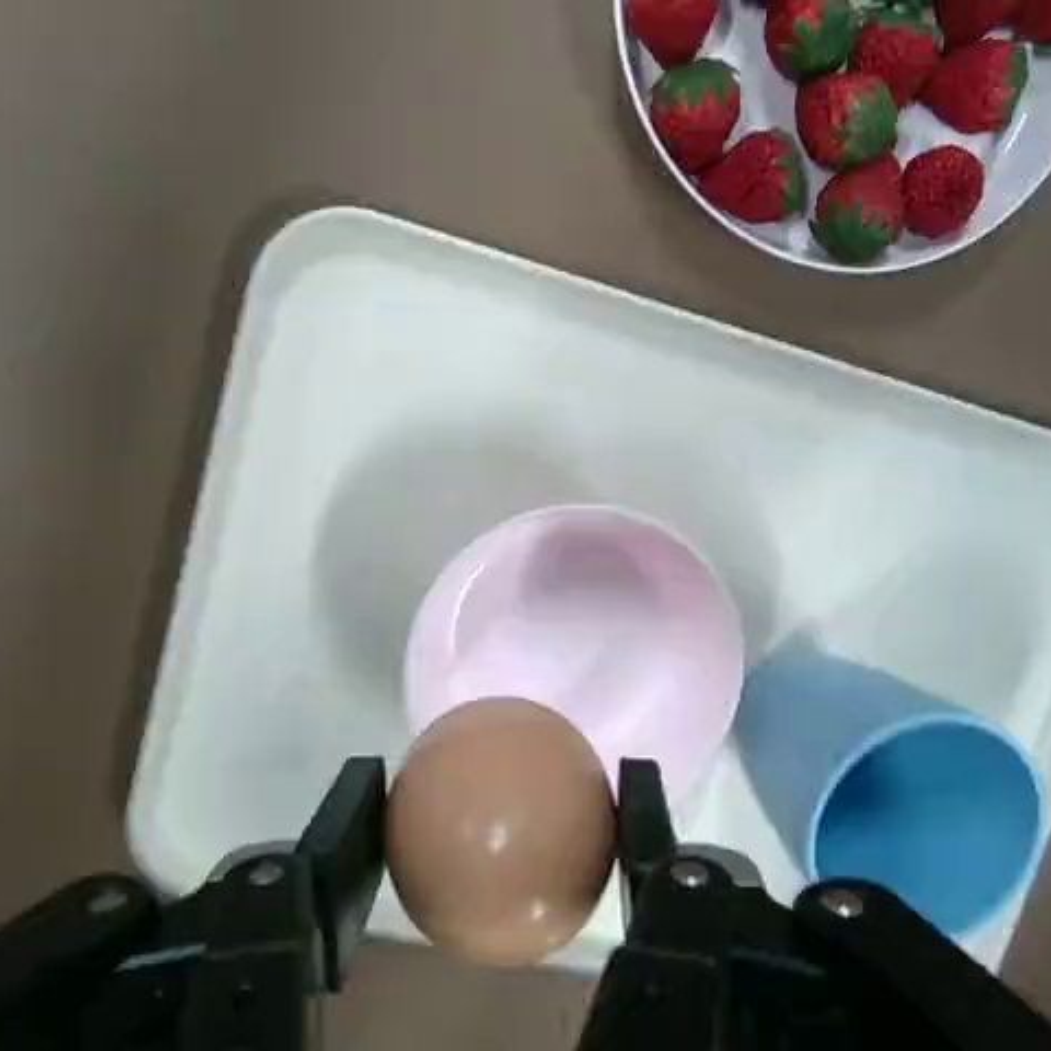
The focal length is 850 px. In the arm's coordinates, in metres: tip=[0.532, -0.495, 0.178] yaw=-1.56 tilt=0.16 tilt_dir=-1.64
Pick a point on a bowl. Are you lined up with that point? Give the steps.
Bowl: at (579, 625)
Going straight down, the gripper lands at: (506, 813)
Offset right in the image ≈ 0.043 m
Offset up in the image ≈ -0.006 m (as if seen from straight overhead; perspective puts the point's pixel above the landing spot)
Image right, in the arm's axes = (cos(yaw), sin(yaw)) = (cos(-1.56), sin(-1.56)) = (0.011, -1.000)
Image up, in the arm's axes = (-sin(yaw), cos(yaw)) = (1.000, 0.011)
Move = offset right × image right + offset up × image up = 0.043 × (0.011, -1.000) + (-0.006) × (1.000, 0.011) = (-0.006, -0.043) m
Goal = tip + move = (0.532, -0.495) + (-0.006, -0.043) = (0.526, -0.538) m
Length of the move = √((-0.006)² + (-0.043)²) = 0.043 m
Lined up (within 0.02 m)? 0.043 ≥ 0.02, so no
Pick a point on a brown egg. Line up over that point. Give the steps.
Brown egg: at (500, 830)
Going straight down, the gripper lands at: (506, 813)
Offset right in the image ≈ -0.003 m
Offset up in the image ≈ 0.009 m
Image right, in the arm's axes = (cos(yaw), sin(yaw)) = (cos(-1.56), sin(-1.56)) = (0.011, -1.000)
Image up, in the arm's axes = (-sin(yaw), cos(yaw)) = (1.000, 0.011)
Move = offset right × image right + offset up × image up = -0.003 × (0.011, -1.000) + 0.009 × (1.000, 0.011) = (0.009, 0.003) m
Goal = tip + move = (0.532, -0.495) + (0.009, 0.003) = (0.541, -0.492) m
Length of the move = √(0.009² + 0.003²) = 0.009 m
Lined up to begin with (within 0.02 m)? 0.009 < 0.02, so yes
